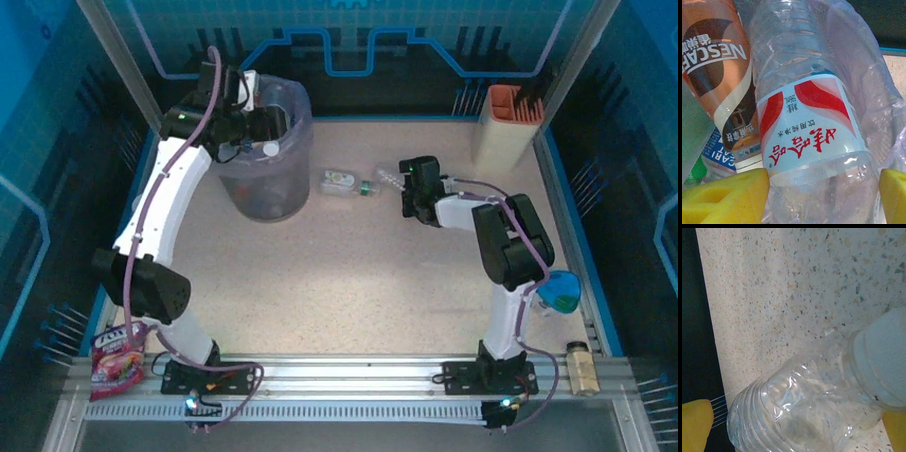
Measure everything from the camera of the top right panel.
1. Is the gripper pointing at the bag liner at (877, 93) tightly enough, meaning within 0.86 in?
no
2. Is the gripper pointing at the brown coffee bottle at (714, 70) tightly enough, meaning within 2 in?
no
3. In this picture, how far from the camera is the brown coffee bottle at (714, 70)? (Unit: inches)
4.8
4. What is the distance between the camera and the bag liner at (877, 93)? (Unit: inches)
5.5
